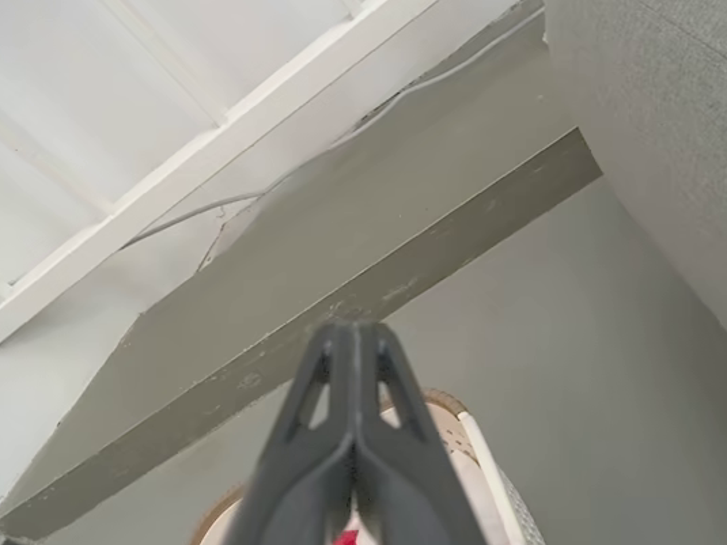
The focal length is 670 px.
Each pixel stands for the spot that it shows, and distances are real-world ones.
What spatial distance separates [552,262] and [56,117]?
2.354ft

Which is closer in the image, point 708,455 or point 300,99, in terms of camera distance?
point 708,455

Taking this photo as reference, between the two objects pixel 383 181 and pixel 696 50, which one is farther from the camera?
pixel 383 181

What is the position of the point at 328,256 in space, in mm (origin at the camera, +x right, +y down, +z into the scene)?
(-42, -20, 809)

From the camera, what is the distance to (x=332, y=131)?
101.6cm

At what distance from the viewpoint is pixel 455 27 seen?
954 mm

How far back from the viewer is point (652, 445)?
0.512 metres

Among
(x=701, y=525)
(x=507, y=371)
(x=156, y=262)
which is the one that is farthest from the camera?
(x=156, y=262)

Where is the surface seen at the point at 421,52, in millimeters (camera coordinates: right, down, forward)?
(85, -317, 971)

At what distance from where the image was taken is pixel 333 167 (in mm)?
942

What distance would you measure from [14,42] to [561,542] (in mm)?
887

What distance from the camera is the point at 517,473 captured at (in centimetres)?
56.1

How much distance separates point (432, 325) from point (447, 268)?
0.072 meters

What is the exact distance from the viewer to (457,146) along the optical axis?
79.3cm

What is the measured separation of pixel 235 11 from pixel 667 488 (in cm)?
78.9

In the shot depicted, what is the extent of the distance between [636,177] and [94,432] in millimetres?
750

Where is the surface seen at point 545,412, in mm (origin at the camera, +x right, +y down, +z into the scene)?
(159, 122, 583)

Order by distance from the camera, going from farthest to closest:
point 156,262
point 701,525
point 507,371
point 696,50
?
point 156,262 > point 507,371 > point 701,525 > point 696,50

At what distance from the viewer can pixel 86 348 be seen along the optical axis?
97.2 cm

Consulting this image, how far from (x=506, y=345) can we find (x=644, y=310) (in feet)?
0.428

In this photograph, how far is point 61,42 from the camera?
892 millimetres

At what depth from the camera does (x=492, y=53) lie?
34.58 inches

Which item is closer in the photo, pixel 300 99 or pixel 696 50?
pixel 696 50
